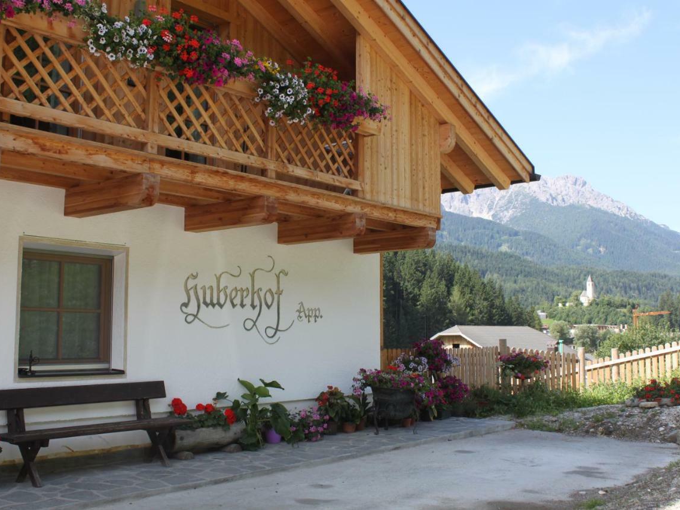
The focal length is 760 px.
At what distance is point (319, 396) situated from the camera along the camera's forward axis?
432 inches

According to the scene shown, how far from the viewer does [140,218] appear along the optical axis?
905cm

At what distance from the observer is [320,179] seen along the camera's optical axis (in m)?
9.24

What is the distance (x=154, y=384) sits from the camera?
29.2 feet

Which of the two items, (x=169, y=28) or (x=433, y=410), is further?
(x=433, y=410)

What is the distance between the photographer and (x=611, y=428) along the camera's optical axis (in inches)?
467

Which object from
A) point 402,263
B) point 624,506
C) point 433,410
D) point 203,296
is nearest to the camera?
point 624,506

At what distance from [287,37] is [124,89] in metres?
4.12

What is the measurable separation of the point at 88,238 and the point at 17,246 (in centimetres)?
81

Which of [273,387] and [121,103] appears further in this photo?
[273,387]

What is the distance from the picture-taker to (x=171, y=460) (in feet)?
28.2

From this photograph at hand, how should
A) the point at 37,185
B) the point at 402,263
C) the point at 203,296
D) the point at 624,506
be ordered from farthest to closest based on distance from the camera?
the point at 402,263, the point at 203,296, the point at 37,185, the point at 624,506

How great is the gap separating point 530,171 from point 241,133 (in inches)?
247

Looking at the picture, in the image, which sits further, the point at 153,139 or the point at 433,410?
the point at 433,410

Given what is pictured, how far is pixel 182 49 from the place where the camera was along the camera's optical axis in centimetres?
745

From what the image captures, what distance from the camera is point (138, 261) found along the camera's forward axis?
8.97 m

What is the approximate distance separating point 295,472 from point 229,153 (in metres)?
3.58

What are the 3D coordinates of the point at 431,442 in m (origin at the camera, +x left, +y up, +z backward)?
(-1.28, -2.63, -10.64)

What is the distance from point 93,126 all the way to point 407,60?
5247 mm

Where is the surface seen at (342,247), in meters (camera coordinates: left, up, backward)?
(-0.05, 0.12, -11.92)

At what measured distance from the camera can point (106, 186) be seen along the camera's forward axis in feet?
25.3

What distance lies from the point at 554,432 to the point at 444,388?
77.7 inches

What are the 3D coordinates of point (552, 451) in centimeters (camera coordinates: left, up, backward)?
(-283, -262, -1012)
